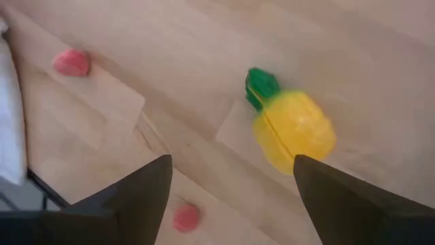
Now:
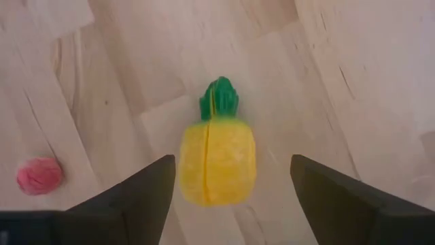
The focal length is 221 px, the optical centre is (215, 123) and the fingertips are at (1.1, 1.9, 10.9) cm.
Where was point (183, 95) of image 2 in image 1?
[234, 103]
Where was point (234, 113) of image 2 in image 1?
[277, 88]
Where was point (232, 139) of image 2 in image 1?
[287, 110]
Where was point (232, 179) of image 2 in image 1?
[311, 140]
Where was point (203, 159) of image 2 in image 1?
[277, 138]
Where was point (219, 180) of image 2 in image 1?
[302, 146]
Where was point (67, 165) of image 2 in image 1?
[197, 202]
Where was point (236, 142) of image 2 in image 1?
[293, 109]
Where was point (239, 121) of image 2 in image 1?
[285, 92]
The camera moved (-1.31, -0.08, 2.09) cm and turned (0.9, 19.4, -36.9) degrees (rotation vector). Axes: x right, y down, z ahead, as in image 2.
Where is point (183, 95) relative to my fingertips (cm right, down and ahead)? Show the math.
Same point in image 1: (234, 103)
Lens distortion: small
With the camera's turn undone = (234, 103) rotated by (-0.9, -19.4, 36.9) degrees = (171, 98)
Shift in x = 171 - 183 = -12 px
Pixels from centre = 171 - 215 = -44 px
Depth = (focal length * move right - pixels from centre * move ahead) / shift = (221 * (-1.31) - (-44) * 2.09) / (-12) = (-289.51 - (-91.96)) / (-12) = -197.55 / (-12) = 16.5 cm
Right of the camera = (x - centre x) * depth / focal length = (183 - 215) * 16.5 / 221 = -2.4 cm
Down from the camera = (y - centre y) * depth / focal length = (95 - 123) * 16.5 / 221 = -2.1 cm
From the fingertips = (right, down, depth) - fingertips = (-2.4, -2.1, 16.5) - (1.1, 1.9, 10.9) = (-3.5, -4.0, 5.6) cm
Is that point where the fingertips would close? no
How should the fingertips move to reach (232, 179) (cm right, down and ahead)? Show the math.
Same point in image 1: (311, 140)
Lens distortion: small
With the camera's turn undone = (311, 140) rotated by (-0.9, -19.4, 36.9) degrees = (208, 170)
Shift in x = 208 - 232 = -24 px
Pixels from centre = 208 - 215 = -7 px
Depth = (focal length * move right - pixels from centre * move ahead) / shift = (221 * (-1.31) - (-7) * 2.09) / (-24) = (-289.51 - (-14.63)) / (-24) = -274.88 / (-24) = 11.5 cm
Right of the camera = (x - centre x) * depth / focal length = (232 - 215) * 11.5 / 221 = 0.9 cm
Down from the camera = (y - centre y) * depth / focal length = (179 - 123) * 11.5 / 221 = 2.9 cm
From the fingertips = (right, down, depth) - fingertips = (0.9, 2.9, 11.5) - (1.1, 1.9, 10.9) = (-0.2, 1.0, 0.6) cm
Is that point where the fingertips would close? maybe
